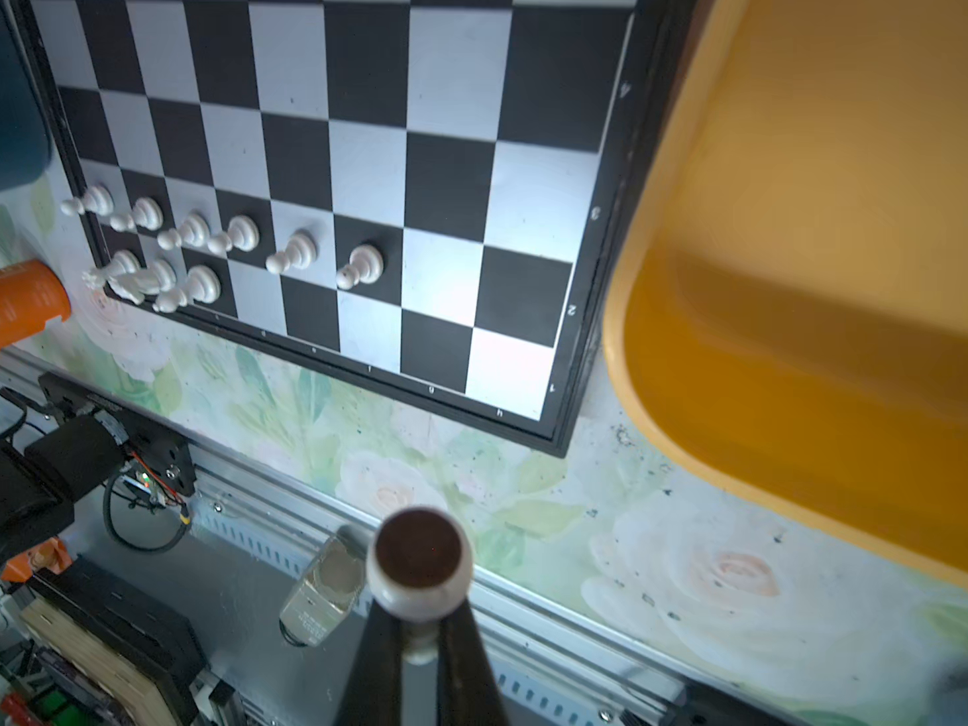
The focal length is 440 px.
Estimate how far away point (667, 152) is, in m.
0.101
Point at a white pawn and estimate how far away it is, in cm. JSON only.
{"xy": [364, 268], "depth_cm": 19.4}
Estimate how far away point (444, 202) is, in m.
0.176
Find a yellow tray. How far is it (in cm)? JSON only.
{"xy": [837, 309], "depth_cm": 15.0}
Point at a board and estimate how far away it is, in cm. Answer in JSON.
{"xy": [408, 91], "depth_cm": 16.3}
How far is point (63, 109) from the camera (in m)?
0.247
